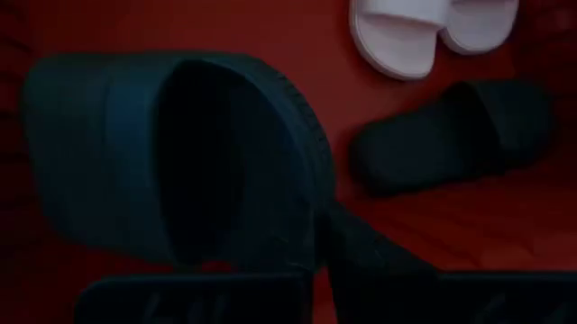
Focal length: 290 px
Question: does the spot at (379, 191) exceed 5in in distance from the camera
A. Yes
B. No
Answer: A. Yes

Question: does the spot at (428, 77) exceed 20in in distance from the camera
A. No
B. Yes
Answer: A. No

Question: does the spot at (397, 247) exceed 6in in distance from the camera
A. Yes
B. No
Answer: B. No

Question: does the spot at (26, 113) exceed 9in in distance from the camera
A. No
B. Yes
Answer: A. No

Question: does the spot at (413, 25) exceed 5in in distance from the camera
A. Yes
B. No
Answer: A. Yes

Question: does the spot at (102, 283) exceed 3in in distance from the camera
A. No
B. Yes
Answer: A. No

